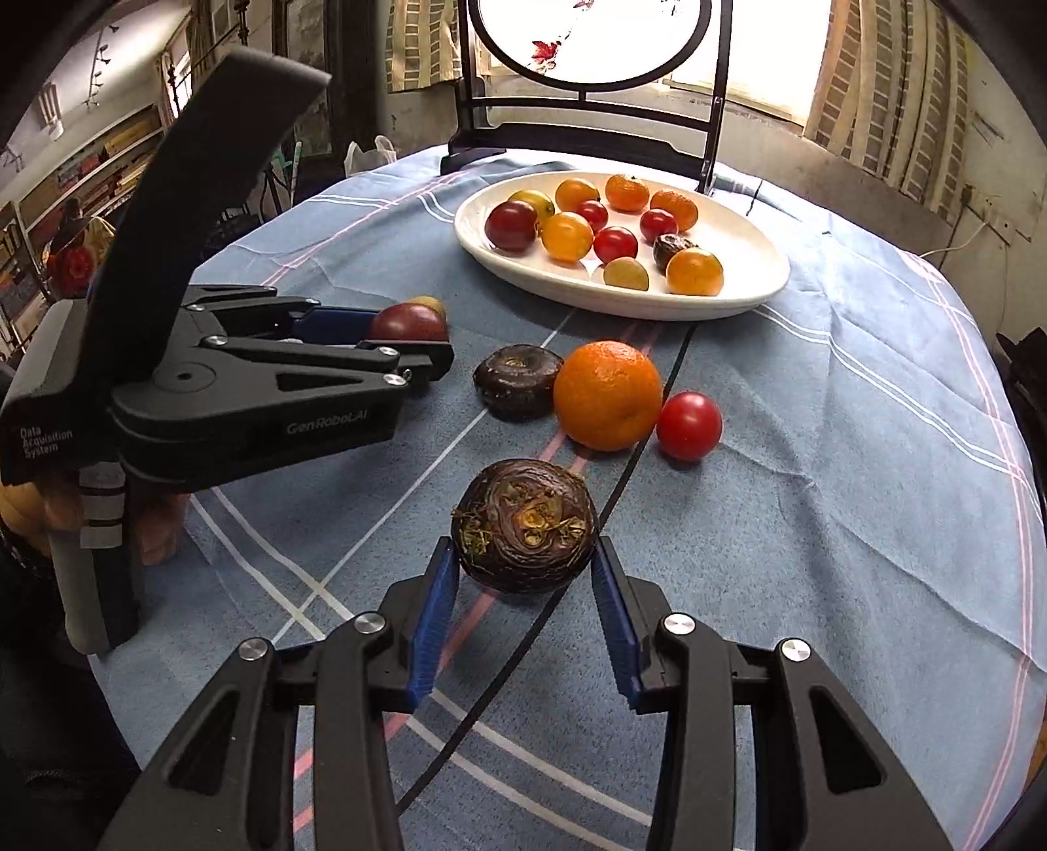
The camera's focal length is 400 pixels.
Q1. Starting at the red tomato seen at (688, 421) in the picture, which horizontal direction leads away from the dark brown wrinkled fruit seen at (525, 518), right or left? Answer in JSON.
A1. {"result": "right"}

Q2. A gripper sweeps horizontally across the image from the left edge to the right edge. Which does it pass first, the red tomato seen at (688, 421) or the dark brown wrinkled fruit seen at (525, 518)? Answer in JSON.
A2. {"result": "the dark brown wrinkled fruit"}

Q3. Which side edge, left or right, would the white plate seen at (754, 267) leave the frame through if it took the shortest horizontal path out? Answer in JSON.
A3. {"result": "right"}

